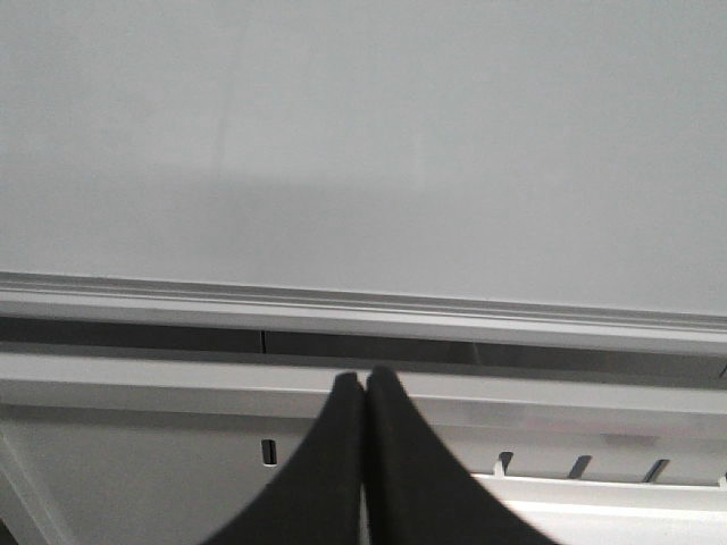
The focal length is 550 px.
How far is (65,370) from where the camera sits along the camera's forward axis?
249mm

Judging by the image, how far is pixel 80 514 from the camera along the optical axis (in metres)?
0.344

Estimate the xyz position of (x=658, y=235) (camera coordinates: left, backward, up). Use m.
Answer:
(-0.124, -0.240, 0.011)

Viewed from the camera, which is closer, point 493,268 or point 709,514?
point 493,268

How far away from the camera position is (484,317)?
0.747ft

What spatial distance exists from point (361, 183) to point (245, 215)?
0.048m

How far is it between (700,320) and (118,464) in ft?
0.987

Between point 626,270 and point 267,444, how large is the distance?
7.91 inches

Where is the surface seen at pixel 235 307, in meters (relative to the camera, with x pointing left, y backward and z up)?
(0.054, -0.225, -0.019)

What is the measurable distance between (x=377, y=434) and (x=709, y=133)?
0.212 m

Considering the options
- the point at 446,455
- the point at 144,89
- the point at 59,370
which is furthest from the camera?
the point at 59,370

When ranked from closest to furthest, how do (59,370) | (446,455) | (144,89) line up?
(446,455) → (144,89) → (59,370)

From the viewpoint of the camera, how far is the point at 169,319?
0.744 ft

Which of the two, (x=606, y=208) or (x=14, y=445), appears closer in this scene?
(x=606, y=208)

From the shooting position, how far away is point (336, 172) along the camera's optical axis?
0.728 ft

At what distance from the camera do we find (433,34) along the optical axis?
0.678ft

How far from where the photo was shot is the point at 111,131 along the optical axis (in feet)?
0.664

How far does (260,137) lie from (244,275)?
0.056 metres

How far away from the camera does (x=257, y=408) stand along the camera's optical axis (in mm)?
264

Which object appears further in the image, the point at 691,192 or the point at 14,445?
the point at 14,445

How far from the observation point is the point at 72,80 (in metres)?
0.196

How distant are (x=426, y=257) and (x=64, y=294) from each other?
0.146m

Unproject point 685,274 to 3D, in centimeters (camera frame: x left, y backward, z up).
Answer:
(-13.8, -24.4, -0.6)
